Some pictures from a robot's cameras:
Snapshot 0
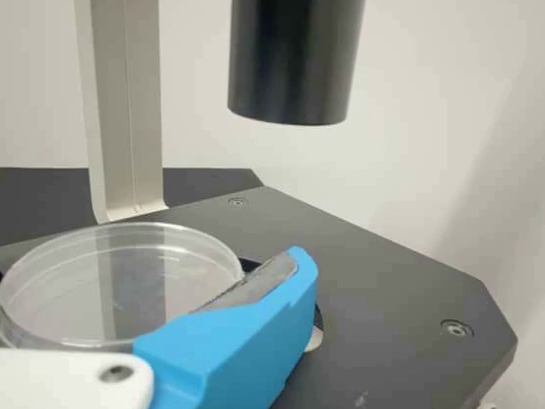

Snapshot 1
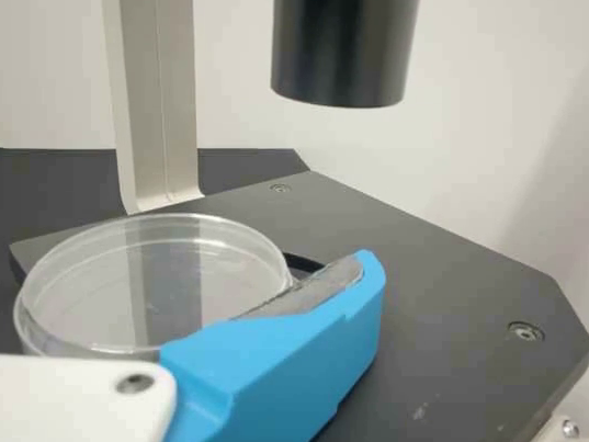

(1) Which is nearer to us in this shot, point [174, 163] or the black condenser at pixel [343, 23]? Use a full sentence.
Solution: In this photo, of point [174, 163] and the black condenser at pixel [343, 23], the one closer to the camera is the black condenser at pixel [343, 23].
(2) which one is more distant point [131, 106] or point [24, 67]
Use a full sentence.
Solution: From the camera's viewpoint, the farther of point [131, 106] and point [24, 67] is point [24, 67].
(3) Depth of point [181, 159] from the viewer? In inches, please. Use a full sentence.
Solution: In camera coordinates, point [181, 159] has a depth of 10.6 inches.
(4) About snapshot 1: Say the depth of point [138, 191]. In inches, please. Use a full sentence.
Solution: Point [138, 191] sits 10.3 inches from the camera.
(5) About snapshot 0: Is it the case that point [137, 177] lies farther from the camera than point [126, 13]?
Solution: Yes.
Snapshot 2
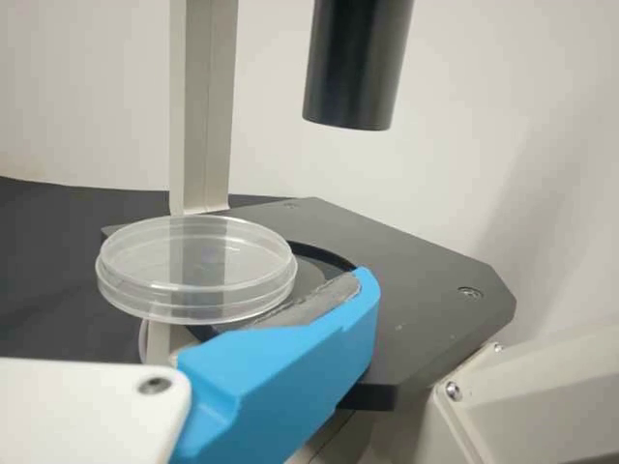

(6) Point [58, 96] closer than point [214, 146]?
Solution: No.
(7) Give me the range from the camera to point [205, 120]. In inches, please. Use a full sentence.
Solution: The z-distance from the camera to point [205, 120] is 11.7 inches.
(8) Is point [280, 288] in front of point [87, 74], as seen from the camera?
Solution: Yes.
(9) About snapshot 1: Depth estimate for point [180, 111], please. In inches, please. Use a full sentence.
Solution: The camera sees point [180, 111] at a depth of 10.1 inches.
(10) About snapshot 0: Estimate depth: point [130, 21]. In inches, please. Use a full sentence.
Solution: Point [130, 21] has a depth from the camera of 9.0 inches.
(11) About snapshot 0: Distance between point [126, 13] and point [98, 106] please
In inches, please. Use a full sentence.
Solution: The distance of point [126, 13] from point [98, 106] is about 2.0 inches.
